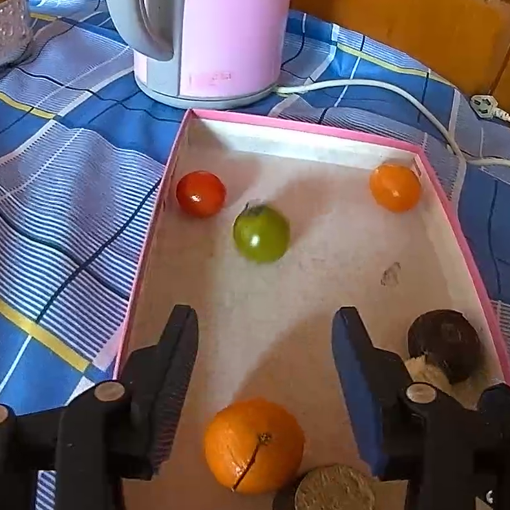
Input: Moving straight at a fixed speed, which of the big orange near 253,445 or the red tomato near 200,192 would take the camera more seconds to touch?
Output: the red tomato
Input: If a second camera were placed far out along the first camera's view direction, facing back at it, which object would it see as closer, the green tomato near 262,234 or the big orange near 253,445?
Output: the green tomato
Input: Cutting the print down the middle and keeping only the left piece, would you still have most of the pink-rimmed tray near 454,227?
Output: no
